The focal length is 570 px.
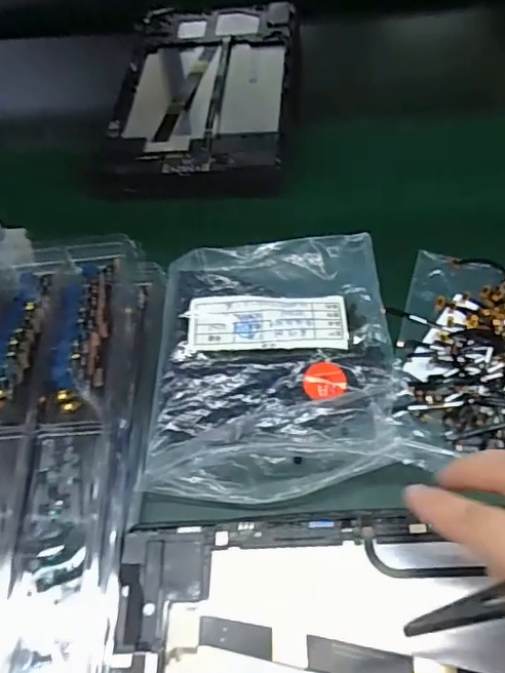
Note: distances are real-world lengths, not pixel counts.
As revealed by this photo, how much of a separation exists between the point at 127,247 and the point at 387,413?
0.196 metres

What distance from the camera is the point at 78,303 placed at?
36.8 centimetres

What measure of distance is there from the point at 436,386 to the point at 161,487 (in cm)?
16.8

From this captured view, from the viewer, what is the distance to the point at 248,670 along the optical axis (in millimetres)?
250

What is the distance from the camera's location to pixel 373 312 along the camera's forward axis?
363mm

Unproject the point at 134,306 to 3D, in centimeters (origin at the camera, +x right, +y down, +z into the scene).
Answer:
(-7.6, -2.0, 37.2)

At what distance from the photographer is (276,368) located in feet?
1.143

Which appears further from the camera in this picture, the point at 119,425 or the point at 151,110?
the point at 151,110

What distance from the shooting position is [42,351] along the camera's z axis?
1.134ft

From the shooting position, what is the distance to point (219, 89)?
0.496 metres

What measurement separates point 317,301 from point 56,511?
19.4 centimetres

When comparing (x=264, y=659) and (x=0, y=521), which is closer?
(x=264, y=659)

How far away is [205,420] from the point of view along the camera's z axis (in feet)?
1.104

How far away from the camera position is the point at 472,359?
1.113ft

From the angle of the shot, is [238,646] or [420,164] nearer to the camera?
[238,646]

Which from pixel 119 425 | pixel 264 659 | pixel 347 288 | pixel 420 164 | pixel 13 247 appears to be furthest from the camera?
pixel 420 164

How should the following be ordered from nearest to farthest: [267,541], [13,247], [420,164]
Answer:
[267,541] → [13,247] → [420,164]

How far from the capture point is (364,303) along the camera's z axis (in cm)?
36.4

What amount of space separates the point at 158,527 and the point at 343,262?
0.210m

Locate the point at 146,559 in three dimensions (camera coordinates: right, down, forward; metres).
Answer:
(-0.052, 0.109, 0.280)

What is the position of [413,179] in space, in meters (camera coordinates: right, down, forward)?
(0.129, -0.126, 0.458)

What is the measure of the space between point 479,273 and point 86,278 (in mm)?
259

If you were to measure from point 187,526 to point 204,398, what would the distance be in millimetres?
79
